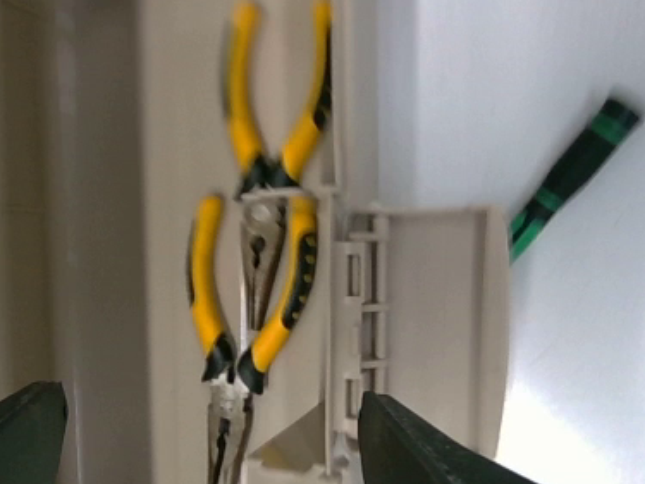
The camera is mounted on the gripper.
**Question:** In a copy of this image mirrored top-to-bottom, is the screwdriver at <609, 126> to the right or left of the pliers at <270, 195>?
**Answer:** Right.

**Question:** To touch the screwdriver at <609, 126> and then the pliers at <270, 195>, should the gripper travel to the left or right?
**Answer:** Left.

